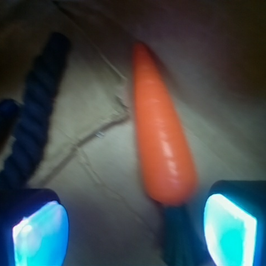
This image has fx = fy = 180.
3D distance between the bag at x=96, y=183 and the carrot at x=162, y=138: 0.05 meters
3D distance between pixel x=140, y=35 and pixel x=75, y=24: 0.05 meters
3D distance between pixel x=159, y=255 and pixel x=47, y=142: 0.10 meters
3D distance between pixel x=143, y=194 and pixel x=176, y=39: 0.09 meters
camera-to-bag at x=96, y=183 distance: 0.11 meters
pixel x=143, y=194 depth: 0.11 meters
